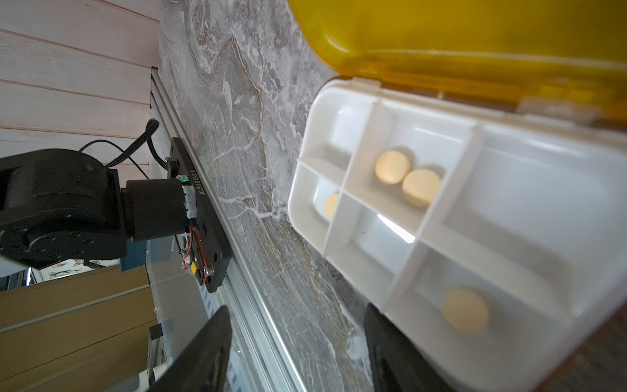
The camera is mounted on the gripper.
how far sideways is the white tray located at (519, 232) from the tool tip
(in centimetres) No need to be exact. Digits only. Positive means right.
=> +6
According to the camera on the gripper, do we move up or down to point at the white tray?
=> up
Can you tell how far the white tray is from the camera? (in centimetres) No need to be exact. Digits only.
=> 6
